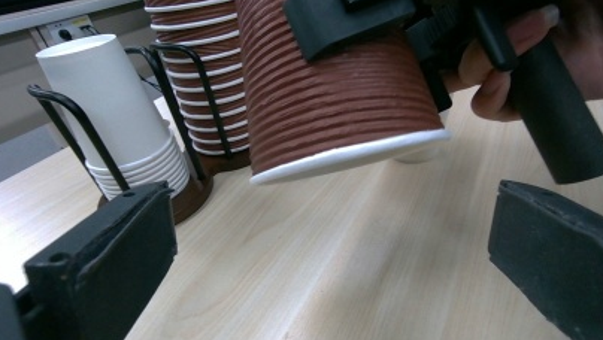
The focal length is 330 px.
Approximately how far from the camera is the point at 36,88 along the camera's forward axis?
0.22 meters

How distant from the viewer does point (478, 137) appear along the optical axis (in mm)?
331

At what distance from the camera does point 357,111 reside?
10.7cm

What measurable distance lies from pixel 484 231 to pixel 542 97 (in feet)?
0.39

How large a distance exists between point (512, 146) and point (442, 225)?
0.447ft

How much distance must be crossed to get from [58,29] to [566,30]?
1.63 metres

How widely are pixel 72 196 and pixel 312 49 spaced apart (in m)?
0.34

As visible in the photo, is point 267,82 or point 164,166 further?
point 164,166

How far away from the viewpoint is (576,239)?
0.06 metres

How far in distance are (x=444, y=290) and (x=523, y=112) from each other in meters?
0.12

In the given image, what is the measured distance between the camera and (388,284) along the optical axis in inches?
8.31

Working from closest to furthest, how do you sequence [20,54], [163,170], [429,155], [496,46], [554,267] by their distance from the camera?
1. [554,267]
2. [496,46]
3. [163,170]
4. [429,155]
5. [20,54]

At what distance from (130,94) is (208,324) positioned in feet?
0.57

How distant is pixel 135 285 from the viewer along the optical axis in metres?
0.07

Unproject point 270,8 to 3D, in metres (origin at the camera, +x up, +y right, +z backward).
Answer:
(0.061, -0.011, -0.121)

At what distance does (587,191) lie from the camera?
252 mm

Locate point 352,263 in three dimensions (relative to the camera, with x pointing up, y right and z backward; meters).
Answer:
(-0.066, 0.036, -0.228)

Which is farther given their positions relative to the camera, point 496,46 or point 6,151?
point 6,151

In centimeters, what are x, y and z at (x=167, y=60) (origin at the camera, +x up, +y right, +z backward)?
(9.9, -12.1, -29.3)

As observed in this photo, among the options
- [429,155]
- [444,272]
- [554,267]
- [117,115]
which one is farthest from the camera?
[429,155]

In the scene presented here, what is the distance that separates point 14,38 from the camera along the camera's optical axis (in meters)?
1.19

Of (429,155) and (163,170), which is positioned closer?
(163,170)

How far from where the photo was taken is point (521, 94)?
15.4 centimetres
